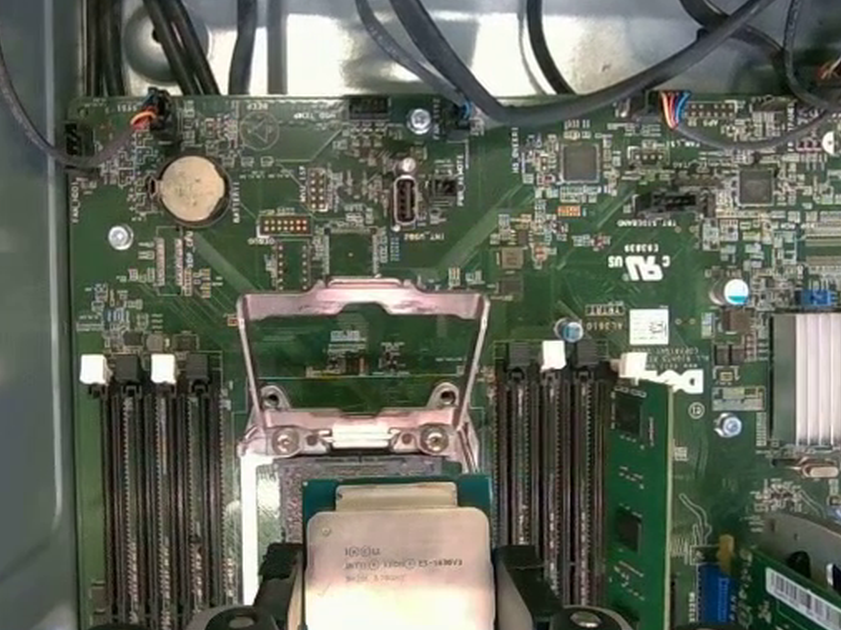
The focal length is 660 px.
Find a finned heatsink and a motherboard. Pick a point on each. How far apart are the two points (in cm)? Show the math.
Finned heatsink: pixel (836, 379), depth ≈ 20.3 cm
Motherboard: pixel (610, 315), depth ≈ 21.3 cm
Offset in the image plane ≈ 7.0 cm
Depth offset = 21.3 − 20.3 = 1.0 cm
Distance = √(offset in the image plane² + depth offset²) = √(7.0² + 1.0²) = 7.1 cm
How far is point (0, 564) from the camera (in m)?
0.17
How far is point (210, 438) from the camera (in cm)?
20.8
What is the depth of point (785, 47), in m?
0.20
